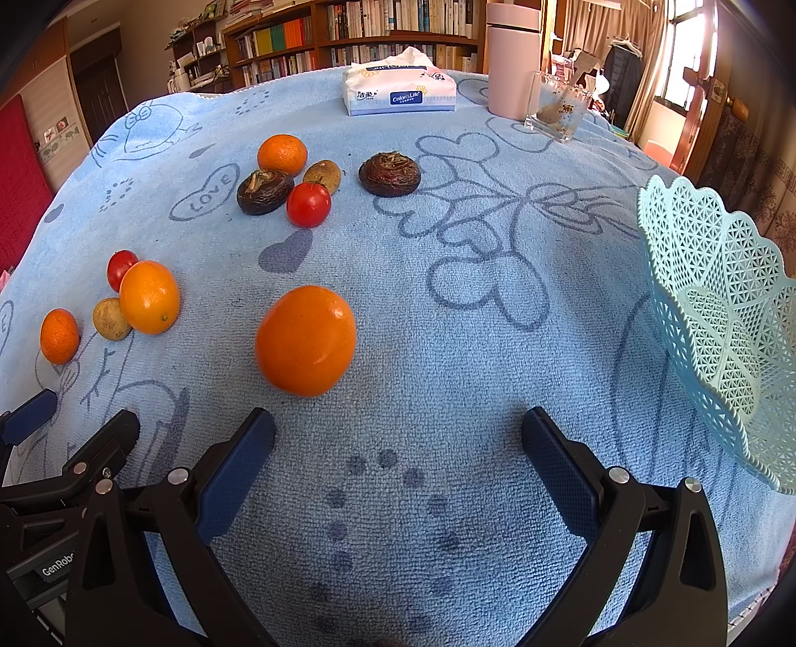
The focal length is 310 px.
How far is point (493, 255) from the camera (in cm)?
15.3
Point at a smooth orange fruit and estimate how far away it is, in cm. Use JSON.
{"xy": [305, 340], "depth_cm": 10.0}
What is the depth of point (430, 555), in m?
0.079
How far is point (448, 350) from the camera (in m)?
0.125
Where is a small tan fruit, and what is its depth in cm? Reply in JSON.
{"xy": [324, 171], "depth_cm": 17.4}
